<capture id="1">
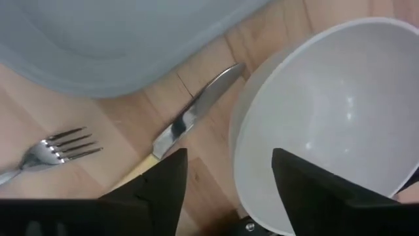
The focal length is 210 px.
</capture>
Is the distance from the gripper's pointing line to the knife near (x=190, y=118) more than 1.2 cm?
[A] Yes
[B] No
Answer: [A] Yes
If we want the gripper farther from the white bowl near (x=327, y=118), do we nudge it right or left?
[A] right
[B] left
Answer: [B] left
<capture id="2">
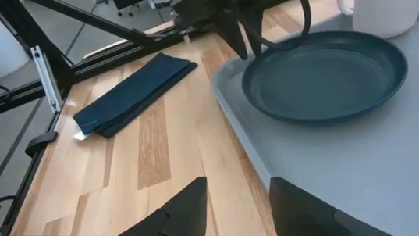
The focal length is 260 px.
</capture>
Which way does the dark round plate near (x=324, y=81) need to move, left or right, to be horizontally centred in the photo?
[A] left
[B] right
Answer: [A] left
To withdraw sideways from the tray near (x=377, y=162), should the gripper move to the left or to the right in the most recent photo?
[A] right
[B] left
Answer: [B] left
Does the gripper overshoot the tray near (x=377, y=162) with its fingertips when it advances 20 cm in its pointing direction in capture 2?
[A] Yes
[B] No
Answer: [A] Yes
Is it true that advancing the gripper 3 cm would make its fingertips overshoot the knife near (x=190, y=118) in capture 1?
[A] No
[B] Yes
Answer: [A] No
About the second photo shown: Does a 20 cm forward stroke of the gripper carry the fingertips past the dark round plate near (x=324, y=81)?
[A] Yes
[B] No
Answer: [B] No
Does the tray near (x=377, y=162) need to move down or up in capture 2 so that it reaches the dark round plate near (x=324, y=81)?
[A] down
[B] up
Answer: [B] up
